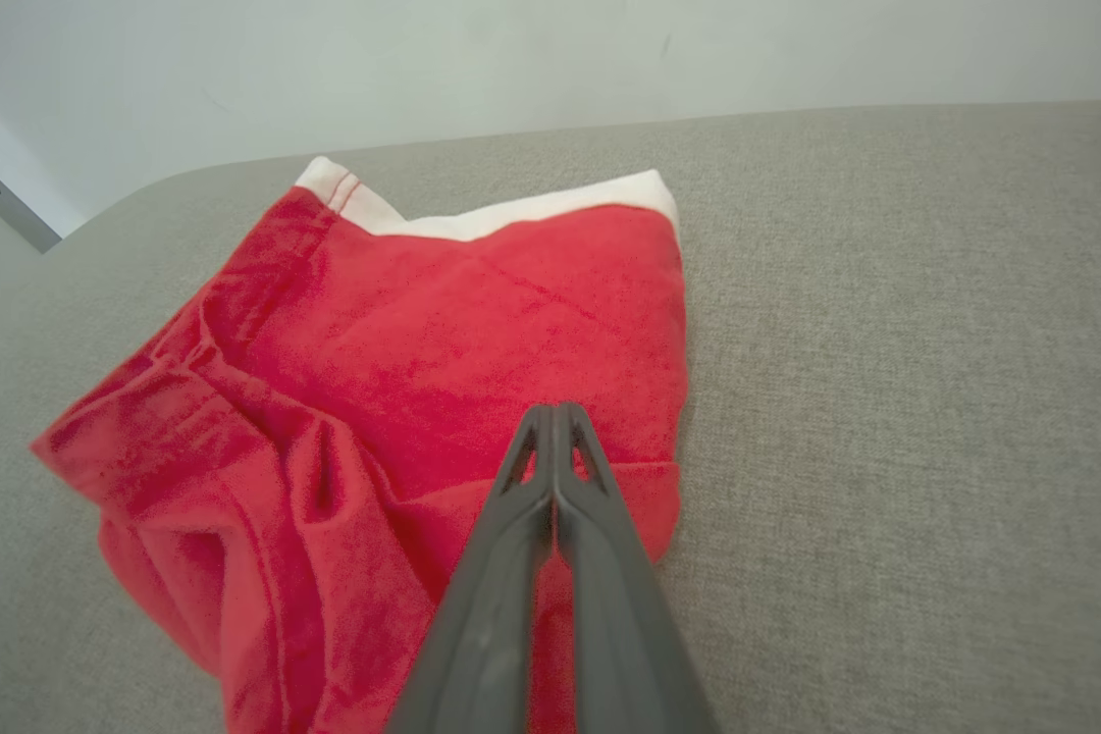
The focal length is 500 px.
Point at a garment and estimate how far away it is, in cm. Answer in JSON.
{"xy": [279, 450], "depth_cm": 14.6}
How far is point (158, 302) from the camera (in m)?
0.296
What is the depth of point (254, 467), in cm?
13.9
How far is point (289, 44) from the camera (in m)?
0.539
